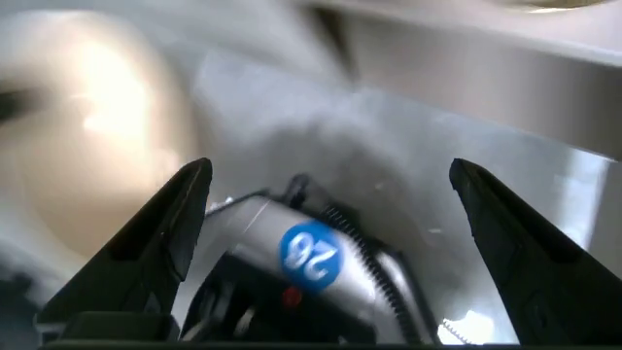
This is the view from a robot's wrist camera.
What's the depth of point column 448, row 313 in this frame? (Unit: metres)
0.638 m
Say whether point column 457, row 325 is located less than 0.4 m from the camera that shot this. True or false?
False
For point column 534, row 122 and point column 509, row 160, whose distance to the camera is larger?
Point column 509, row 160
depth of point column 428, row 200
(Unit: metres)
0.646 m
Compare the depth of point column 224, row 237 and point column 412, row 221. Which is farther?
Point column 412, row 221
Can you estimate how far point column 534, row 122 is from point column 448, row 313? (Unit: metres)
0.400 m
